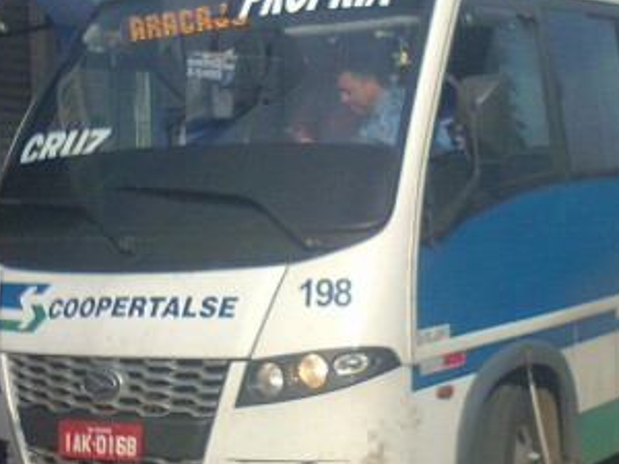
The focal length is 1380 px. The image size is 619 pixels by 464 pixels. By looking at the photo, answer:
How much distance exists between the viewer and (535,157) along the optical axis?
20.6 feet

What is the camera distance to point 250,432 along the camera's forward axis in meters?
5.08

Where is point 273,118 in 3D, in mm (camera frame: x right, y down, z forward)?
(-148, -466, 5657)

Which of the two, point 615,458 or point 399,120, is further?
point 615,458

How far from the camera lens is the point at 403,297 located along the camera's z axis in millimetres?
5193

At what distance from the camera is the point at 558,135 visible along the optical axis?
655 cm

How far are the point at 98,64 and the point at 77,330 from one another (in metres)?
1.58

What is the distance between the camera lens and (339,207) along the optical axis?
5273mm

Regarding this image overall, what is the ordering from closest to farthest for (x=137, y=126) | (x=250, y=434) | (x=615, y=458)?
(x=250, y=434) → (x=137, y=126) → (x=615, y=458)

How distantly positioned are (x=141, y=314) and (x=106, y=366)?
0.24 m

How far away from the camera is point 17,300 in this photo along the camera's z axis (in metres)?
5.65

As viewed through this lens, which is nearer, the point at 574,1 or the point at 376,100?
the point at 376,100

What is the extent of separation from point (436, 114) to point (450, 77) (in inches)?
10.0

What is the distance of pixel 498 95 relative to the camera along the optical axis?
5699 millimetres

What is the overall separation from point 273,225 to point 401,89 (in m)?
0.81

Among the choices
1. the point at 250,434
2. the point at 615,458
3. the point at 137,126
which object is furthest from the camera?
the point at 615,458

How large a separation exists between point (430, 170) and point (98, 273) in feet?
4.53

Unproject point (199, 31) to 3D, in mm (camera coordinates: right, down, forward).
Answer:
(-494, -896, 6181)

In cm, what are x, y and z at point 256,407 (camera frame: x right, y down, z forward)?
(-19, 65, 507)

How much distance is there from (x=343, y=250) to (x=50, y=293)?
1244mm

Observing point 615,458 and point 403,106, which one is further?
point 615,458

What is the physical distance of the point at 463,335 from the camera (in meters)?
5.56

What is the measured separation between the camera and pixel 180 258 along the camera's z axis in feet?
17.5
